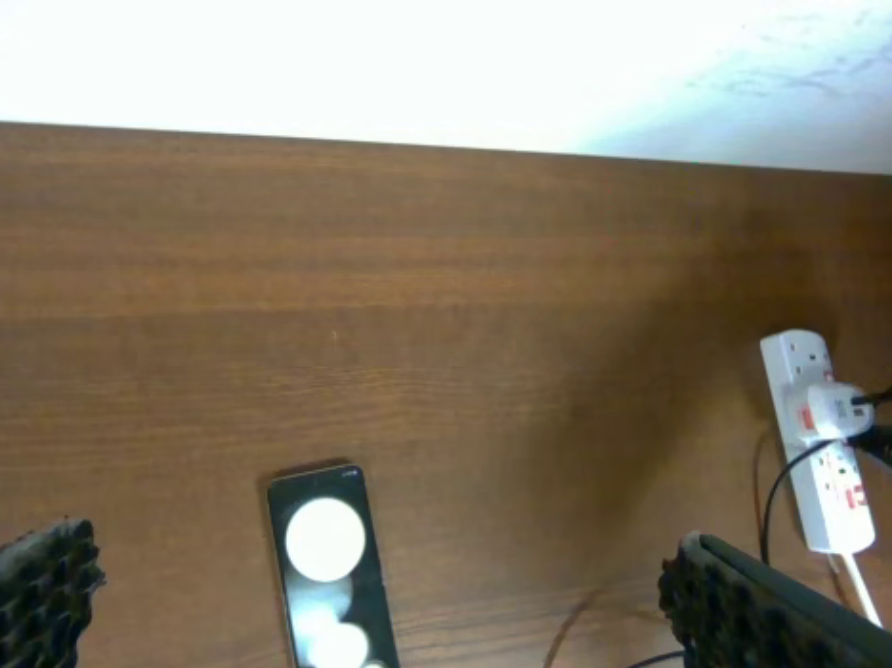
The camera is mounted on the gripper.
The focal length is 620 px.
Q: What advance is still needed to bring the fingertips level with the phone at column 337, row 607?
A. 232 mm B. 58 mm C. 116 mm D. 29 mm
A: A
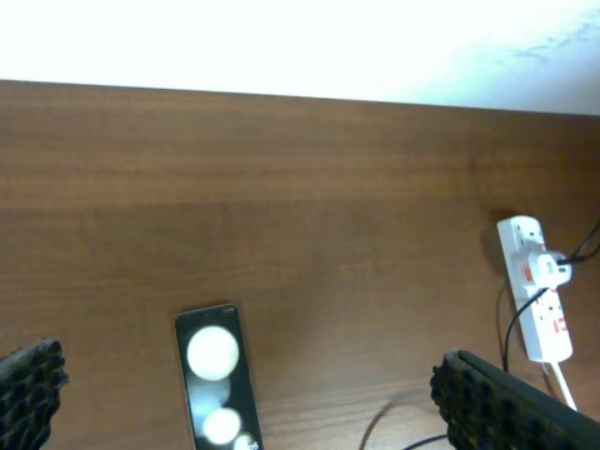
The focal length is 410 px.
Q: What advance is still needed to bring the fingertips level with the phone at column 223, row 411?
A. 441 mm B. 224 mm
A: B
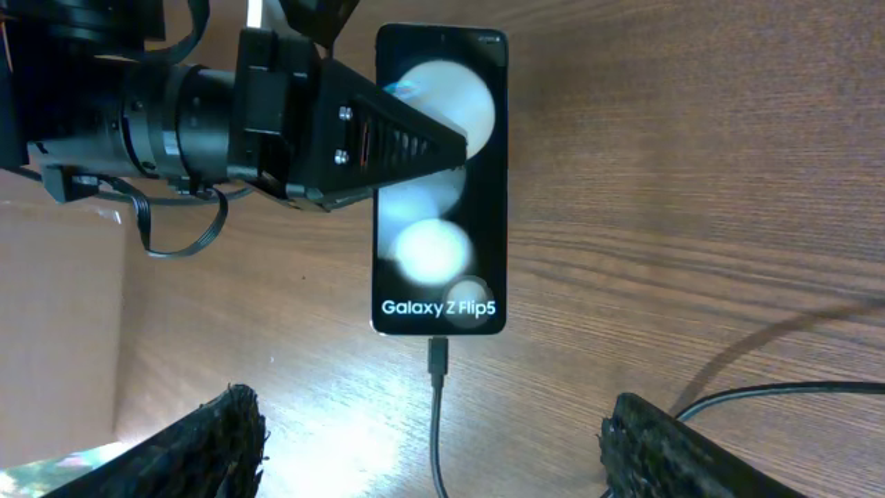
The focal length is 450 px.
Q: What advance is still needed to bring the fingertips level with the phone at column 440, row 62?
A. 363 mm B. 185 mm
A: B
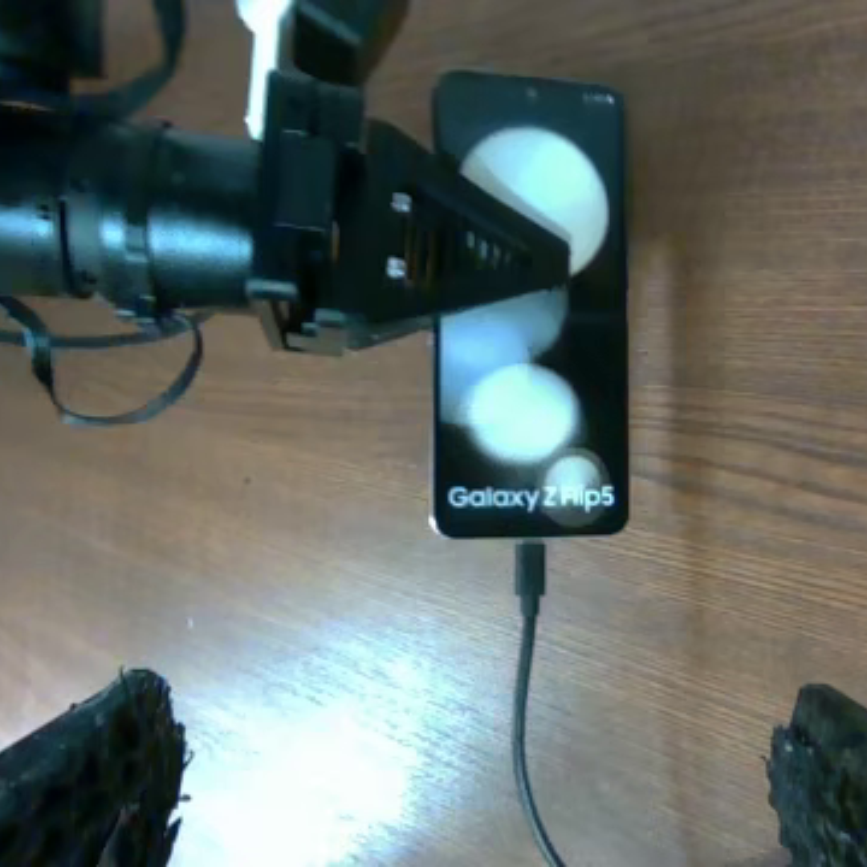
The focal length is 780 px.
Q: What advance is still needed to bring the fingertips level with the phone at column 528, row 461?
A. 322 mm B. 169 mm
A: B
